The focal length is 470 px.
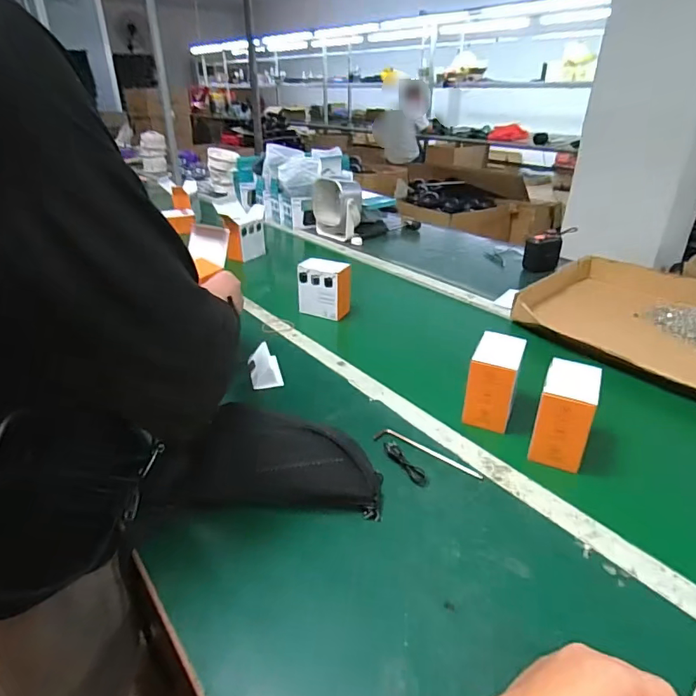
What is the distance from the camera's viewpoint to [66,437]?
0.464 m

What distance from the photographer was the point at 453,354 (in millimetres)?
1079

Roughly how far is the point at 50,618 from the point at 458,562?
52.8 cm

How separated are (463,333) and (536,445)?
483 mm

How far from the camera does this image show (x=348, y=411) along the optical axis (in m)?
0.737

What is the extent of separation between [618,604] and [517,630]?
109 mm

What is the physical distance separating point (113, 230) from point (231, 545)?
0.348 m

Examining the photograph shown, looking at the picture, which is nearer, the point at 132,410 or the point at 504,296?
the point at 132,410

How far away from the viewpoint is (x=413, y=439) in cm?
68.4

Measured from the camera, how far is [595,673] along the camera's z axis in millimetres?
321

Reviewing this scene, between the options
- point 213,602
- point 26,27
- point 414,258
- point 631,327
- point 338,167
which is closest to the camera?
point 26,27

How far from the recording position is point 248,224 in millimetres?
1359

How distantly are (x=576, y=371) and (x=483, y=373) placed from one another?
123 millimetres

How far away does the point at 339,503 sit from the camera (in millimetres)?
561

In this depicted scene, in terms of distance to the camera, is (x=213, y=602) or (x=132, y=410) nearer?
(x=213, y=602)

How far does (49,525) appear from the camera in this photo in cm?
46.8

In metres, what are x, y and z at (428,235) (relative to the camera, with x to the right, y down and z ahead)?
(0.284, -0.396, 1.665)

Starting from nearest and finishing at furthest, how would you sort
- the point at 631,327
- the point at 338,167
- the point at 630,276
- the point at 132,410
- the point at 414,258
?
the point at 132,410
the point at 631,327
the point at 630,276
the point at 414,258
the point at 338,167

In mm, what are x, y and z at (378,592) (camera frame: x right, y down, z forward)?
(31, 248, 482)

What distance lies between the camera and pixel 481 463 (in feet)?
2.117

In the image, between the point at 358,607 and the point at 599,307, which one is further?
the point at 599,307

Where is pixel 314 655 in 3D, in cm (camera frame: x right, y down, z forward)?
(-3.0, 27.9, 43.1)

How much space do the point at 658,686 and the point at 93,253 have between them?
56.8 cm
